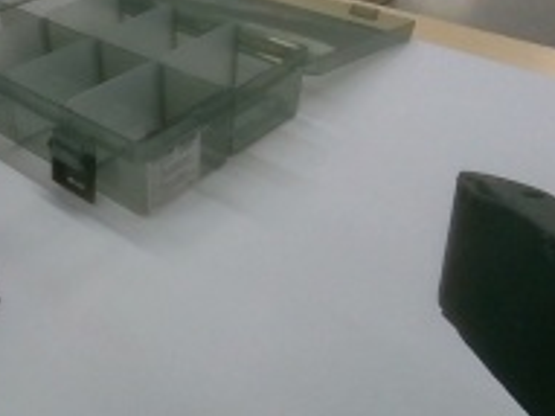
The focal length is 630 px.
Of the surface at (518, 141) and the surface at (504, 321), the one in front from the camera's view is the surface at (504, 321).
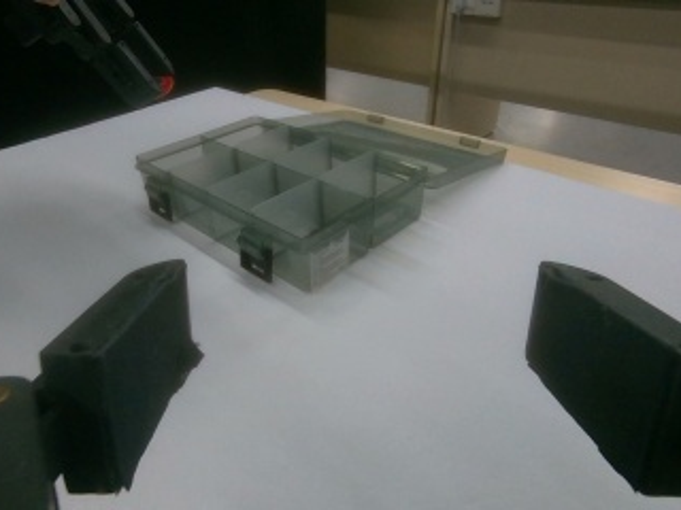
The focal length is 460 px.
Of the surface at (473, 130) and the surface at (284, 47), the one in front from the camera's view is the surface at (284, 47).
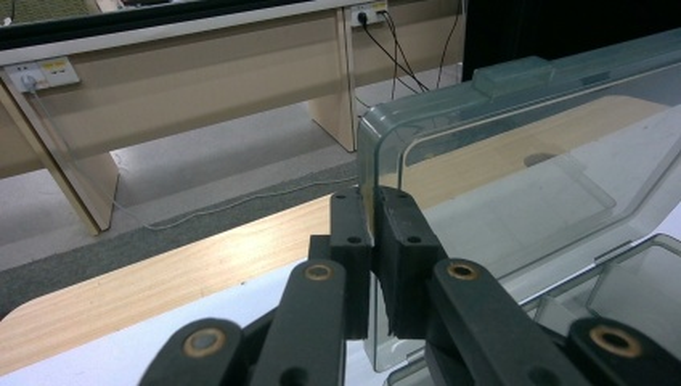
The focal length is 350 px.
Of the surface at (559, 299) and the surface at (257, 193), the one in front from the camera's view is the surface at (559, 299).
